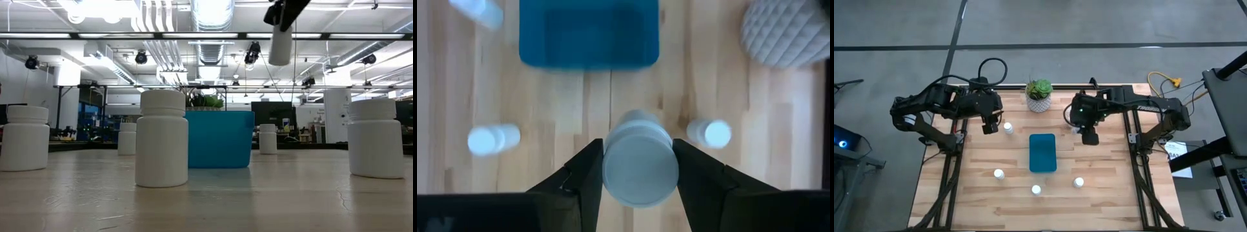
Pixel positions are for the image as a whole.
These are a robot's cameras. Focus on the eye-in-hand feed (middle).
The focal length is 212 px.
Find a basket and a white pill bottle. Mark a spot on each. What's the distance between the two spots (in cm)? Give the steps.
Basket: at (588, 32), depth ≈ 34.6 cm
White pill bottle: at (639, 166), depth ≈ 9.4 cm
Gap across the image ≈ 17.1 cm
Depth gap = 34.6 − 9.4 = 25.2 cm
Total distance = √(gap across the image² + depth gap²) = √(17.1² + 25.2²) = 30.5 cm
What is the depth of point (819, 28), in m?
0.232
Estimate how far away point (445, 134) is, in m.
0.341
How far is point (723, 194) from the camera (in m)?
0.061
